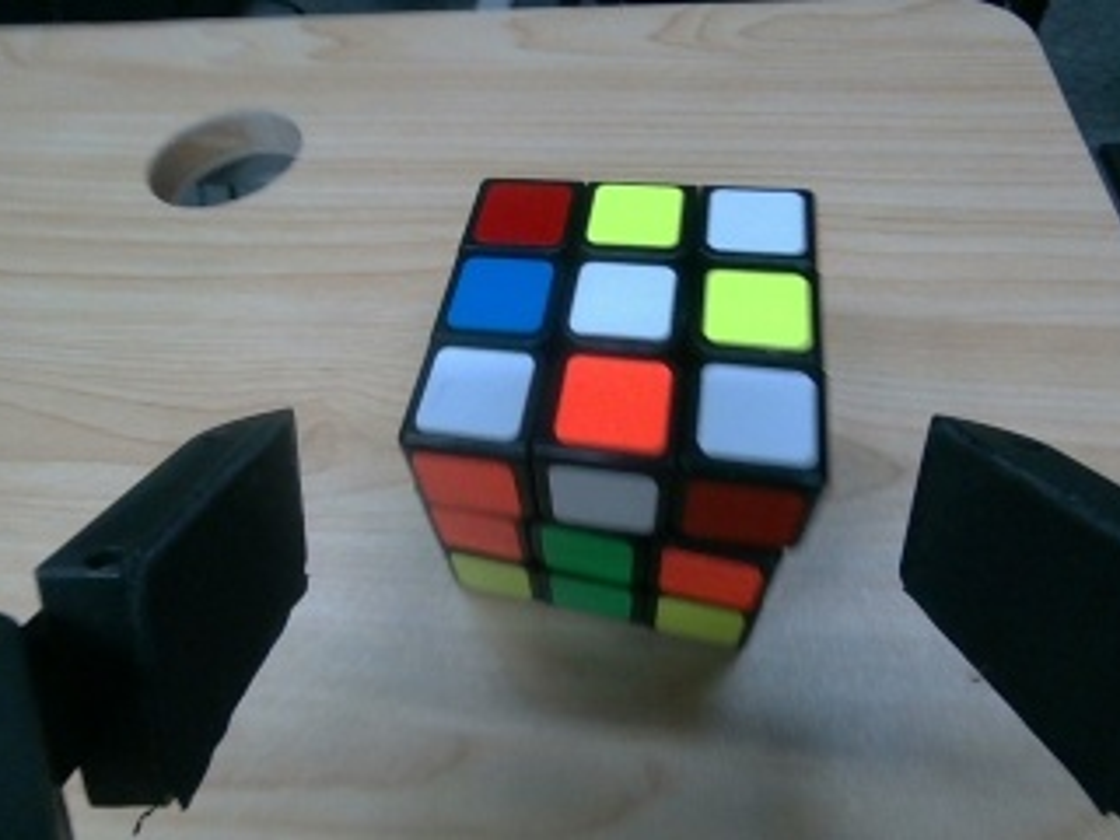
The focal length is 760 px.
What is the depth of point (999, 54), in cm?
22.9
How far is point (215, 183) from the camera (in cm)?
25.8
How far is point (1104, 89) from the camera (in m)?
1.185
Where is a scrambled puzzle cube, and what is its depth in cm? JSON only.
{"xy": [617, 411], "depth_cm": 10.0}
